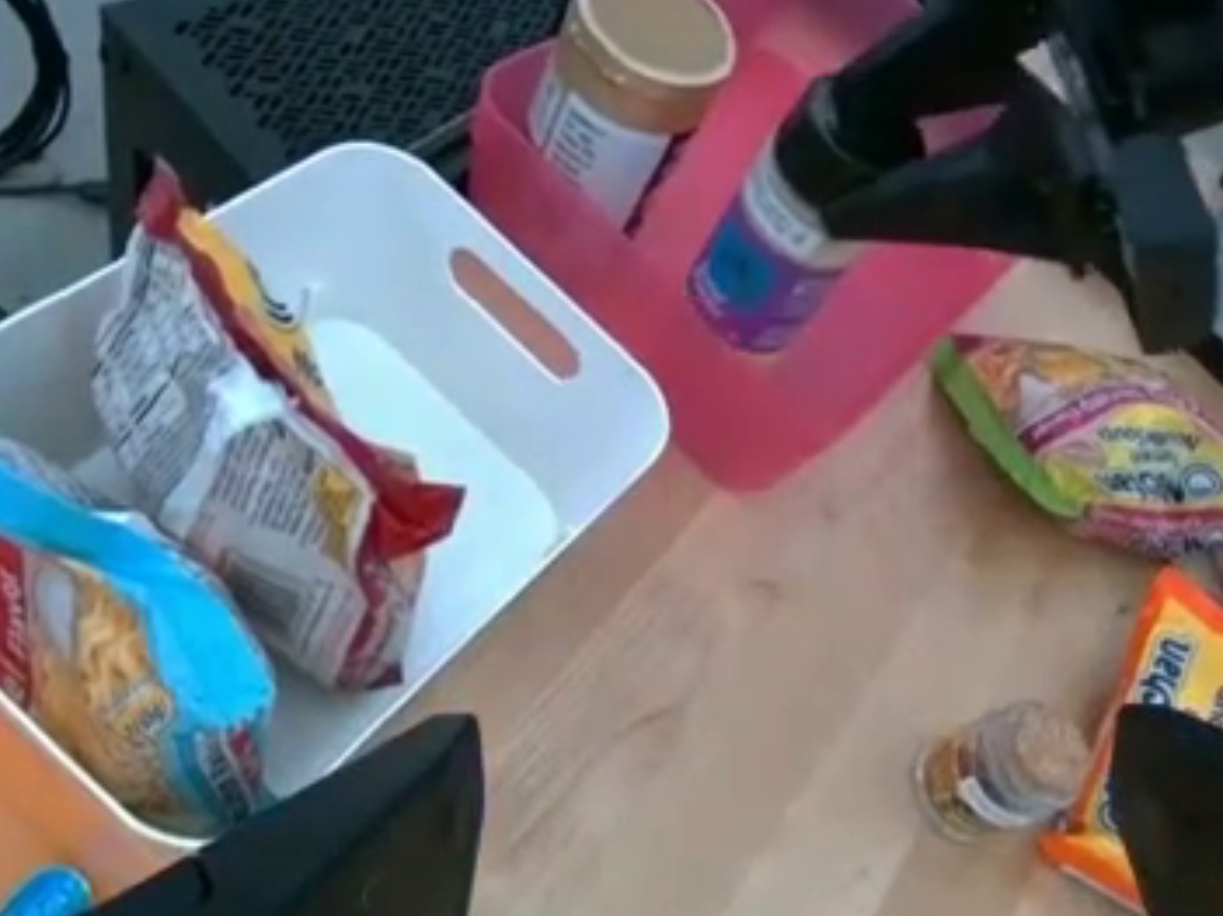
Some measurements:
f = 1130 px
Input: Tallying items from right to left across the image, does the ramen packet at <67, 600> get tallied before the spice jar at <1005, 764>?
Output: No
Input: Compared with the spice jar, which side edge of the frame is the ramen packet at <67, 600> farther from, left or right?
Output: Right
